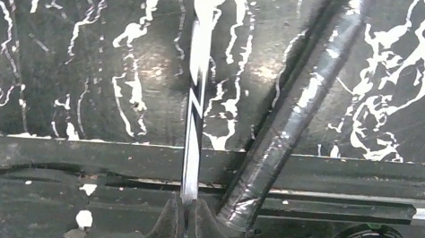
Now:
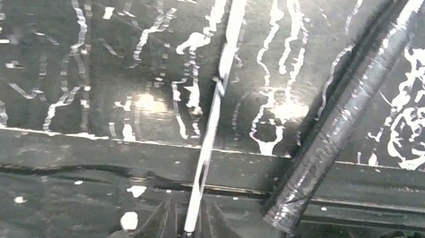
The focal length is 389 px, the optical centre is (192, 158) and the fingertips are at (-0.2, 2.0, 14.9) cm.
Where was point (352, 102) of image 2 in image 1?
[303, 94]
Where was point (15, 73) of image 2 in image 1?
out of view
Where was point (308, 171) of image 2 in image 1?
[260, 169]
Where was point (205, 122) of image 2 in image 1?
[151, 118]
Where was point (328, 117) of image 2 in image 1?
[280, 110]
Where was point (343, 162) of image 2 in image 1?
[303, 155]
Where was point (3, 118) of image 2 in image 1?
out of view
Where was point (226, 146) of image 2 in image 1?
[176, 142]
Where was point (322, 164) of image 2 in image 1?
[276, 159]
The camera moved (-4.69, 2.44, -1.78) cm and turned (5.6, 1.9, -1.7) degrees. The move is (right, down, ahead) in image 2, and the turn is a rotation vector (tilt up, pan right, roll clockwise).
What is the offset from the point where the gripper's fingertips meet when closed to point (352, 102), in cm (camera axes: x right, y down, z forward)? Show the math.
Same point in image 1: (303, 94)
Lens distortion: small
Corrected for the turn = (303, 94) rotated by (-5.6, -1.9, 1.7) degrees = (289, 136)
Shift in x = 289 - 352 = -63 px
Pixels from centre = 289 - 192 = 97 px
Depth = (focal length · move right - pixels from centre · move ahead) / shift = (389 · (-4.69) - 97 · (-1.78)) / (-63) = (-1824.41 - (-172.66)) / (-63) = -1651.75 / (-63) = 26.2 cm
Right of the camera = (x - centre x) · depth / focal length = (352 - 192) · 26.2 / 389 = 10.8 cm
Down from the camera = (y - centre y) · depth / focal length = (102 - 158) · 26.2 / 389 = -3.8 cm
Offset = (right, down, depth) - fingertips = (10.8, -3.8, 26.2) - (-0.2, 2.0, 14.9) = (11.0, -5.8, 11.3) cm
Would closing now pinch that exact spot? no
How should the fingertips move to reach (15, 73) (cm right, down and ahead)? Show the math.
Same point in image 1: out of view, so can't triangulate
Estimated depth ≈ 27.7 cm
Right of the camera = (x - centre x) · depth / focal length = (15 - 192) · 27.7 / 389 = -12.6 cm
Down from the camera = (y - centre y) · depth / focal length = (73 - 158) · 27.7 / 389 = -6.1 cm
Offset = (right, down, depth) - fingertips = (-12.6, -6.1, 27.7) - (-0.2, 2.0, 14.9) = (-12.4, -8.1, 12.8) cm
Would closing now pinch that exact spot? no
